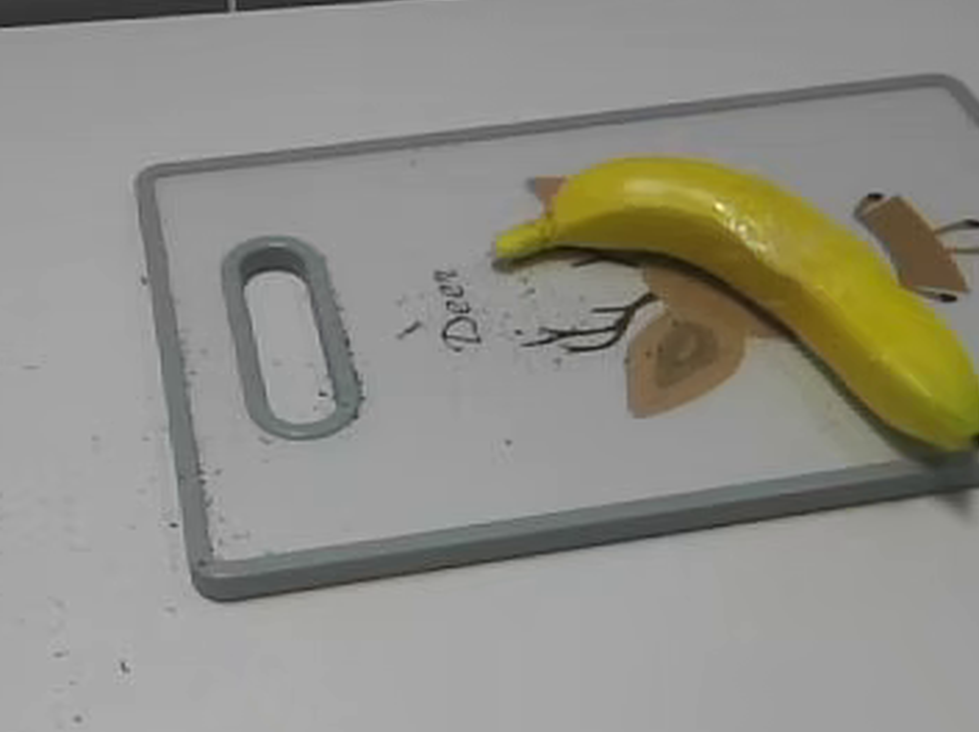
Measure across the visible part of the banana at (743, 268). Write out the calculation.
True size: about 16.1 cm
Opposite edges: (560, 189), (975, 369)
Size in pixels = sqrt((975 - 560)^2 + (369 - 189)^2) = 452 px
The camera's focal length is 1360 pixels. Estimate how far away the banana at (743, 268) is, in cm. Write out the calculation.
Depth = focal length * true size / size in pixels = 1360 * 16.1 / 452 = 48.4 cm
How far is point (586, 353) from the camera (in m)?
0.486
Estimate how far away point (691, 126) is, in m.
0.577
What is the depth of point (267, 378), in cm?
48.3
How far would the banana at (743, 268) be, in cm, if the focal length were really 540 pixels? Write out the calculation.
Depth = focal length * true size / size in pixels = 540 * 16.1 / 452 = 19.2 cm
